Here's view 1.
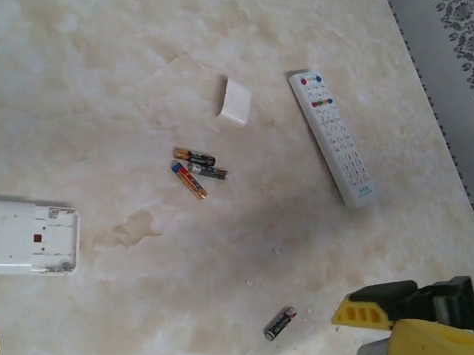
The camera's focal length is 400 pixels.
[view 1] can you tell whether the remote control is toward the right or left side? Right
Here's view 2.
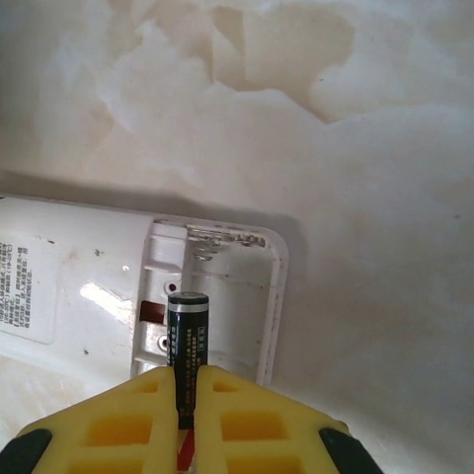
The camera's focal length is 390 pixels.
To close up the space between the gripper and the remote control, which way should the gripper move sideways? Left
